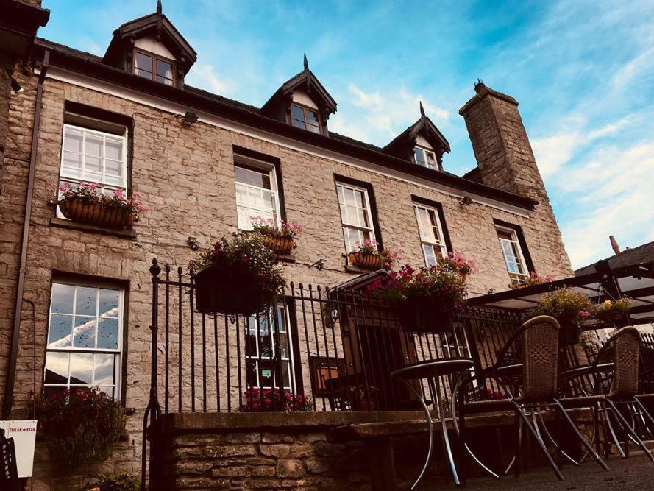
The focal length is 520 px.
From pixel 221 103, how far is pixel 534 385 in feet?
23.3

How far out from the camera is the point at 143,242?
7.13m

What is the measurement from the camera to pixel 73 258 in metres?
6.47

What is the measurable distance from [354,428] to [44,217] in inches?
197

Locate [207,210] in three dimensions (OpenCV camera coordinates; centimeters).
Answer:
(-183, -54, 800)

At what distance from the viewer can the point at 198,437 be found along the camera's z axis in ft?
10.8

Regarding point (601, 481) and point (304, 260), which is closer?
point (601, 481)

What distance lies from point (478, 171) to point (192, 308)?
1246cm

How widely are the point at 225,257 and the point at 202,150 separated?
474cm

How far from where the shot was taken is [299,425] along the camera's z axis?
12.0ft

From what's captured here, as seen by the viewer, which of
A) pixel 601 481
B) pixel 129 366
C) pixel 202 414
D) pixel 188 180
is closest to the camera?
pixel 601 481

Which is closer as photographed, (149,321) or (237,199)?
(149,321)

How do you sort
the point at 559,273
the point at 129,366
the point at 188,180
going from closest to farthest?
the point at 129,366 < the point at 188,180 < the point at 559,273

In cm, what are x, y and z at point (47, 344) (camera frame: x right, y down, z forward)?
(-321, 114, 601)

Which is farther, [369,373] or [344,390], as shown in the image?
[369,373]

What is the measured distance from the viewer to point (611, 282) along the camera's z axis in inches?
339

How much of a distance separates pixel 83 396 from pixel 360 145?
9.37 m

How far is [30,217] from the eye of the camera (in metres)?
6.39

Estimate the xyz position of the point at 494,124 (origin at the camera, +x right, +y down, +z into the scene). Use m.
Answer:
(4.55, -3.28, 14.19)

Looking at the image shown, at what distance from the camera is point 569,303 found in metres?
8.57

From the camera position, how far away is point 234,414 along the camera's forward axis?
3.44 metres

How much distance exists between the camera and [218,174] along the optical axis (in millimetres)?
8449

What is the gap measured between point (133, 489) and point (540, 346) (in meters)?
4.31
